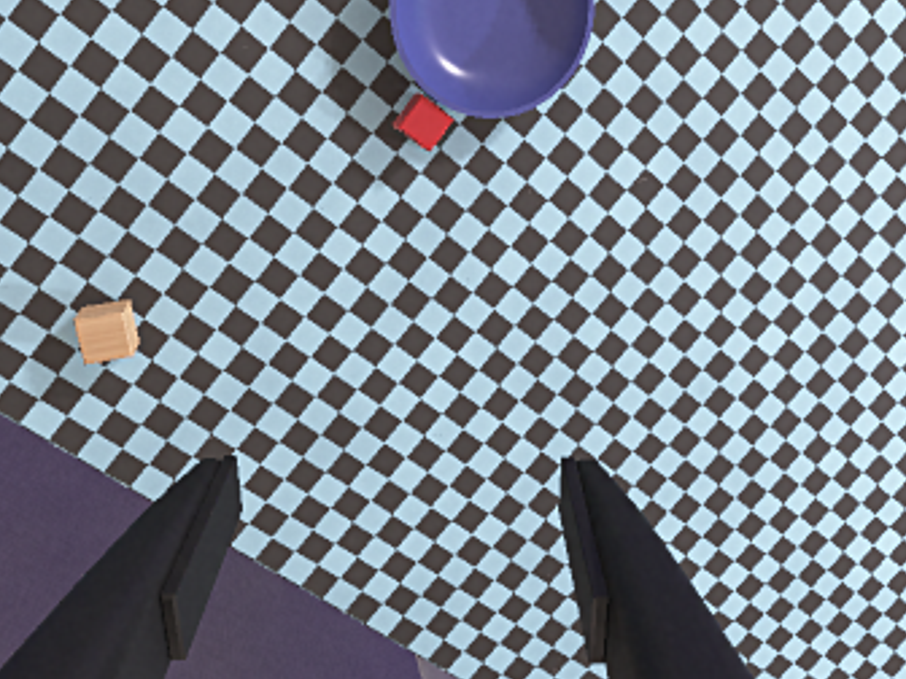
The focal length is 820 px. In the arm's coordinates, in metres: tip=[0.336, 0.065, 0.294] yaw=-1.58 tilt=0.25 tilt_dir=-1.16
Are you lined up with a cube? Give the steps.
Cube: at (421, 122)
Going straight down, the gripper lands at: (304, 211)
Gap right in the picture ≈ 0.060 m
Gap up in the picture ≈ 0.046 m
Picture right, in the arm's axes = (cos(yaw), sin(yaw)) = (cos(-1.58), sin(-1.58)) = (-0.009, -1.000)
Picture up, in the arm's axes = (-sin(yaw), cos(yaw)) = (1.000, -0.009)
Move = gap right * picture right + gap up * picture up = 0.060 * (-0.009, -1.000) + 0.046 * (1.000, -0.009) = (0.045, -0.060) m
New position = tip + move = (0.336, 0.065) + (0.045, -0.060) = (0.381, 0.005) m
Distance to move = sqrt(0.045^2 + (-0.060)^2) = 0.075 m
Lined up (within 0.02 m)? 0.075 >= 0.02, so no
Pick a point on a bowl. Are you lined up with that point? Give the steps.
Bowl: at (492, 6)
Going straight down, the gripper lands at: (304, 211)
Gap right in the picture ≈ 0.100 m
Gap up in the picture ≈ 0.102 m
Picture right, in the arm's axes = (cos(yaw), sin(yaw)) = (cos(-1.58), sin(-1.58)) = (-0.009, -1.000)
Picture up, in the arm's axes = (-sin(yaw), cos(yaw)) = (1.000, -0.009)
Move = gap right * picture right + gap up * picture up = 0.100 * (-0.009, -1.000) + 0.102 * (1.000, -0.009) = (0.101, -0.101) m
New position = tip + move = (0.336, 0.065) + (0.101, -0.101) = (0.437, -0.036) m
Distance to move = sqrt(0.101^2 + (-0.101)^2) = 0.143 m
Lined up (within 0.02 m)? 0.143 >= 0.02, so no
